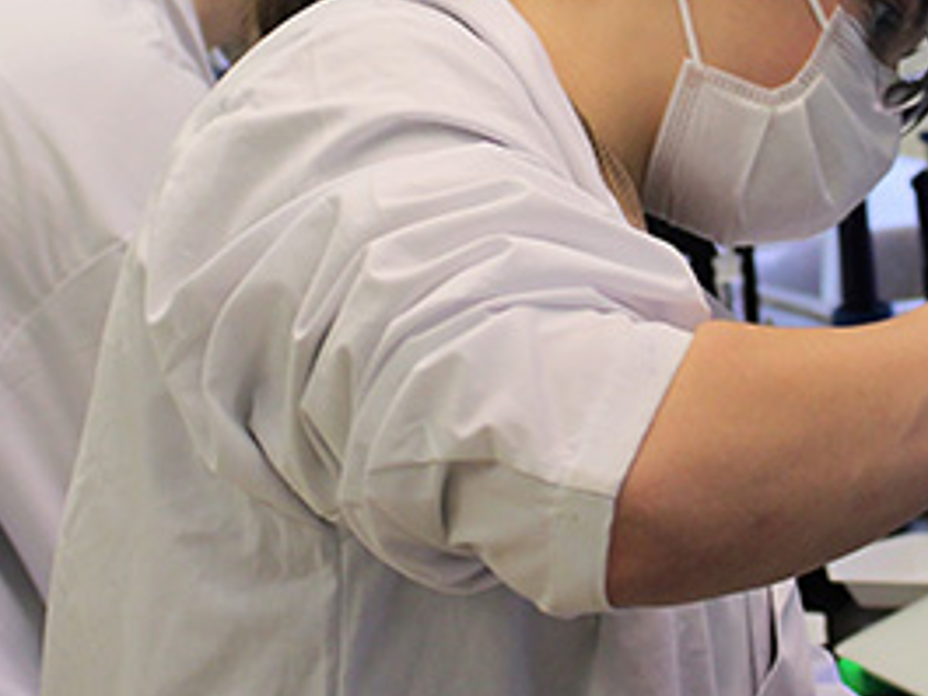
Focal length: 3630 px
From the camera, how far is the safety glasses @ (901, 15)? 153.8 centimeters
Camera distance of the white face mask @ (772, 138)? 151.0 centimeters
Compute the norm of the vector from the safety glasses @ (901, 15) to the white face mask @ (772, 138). 8.1 centimeters
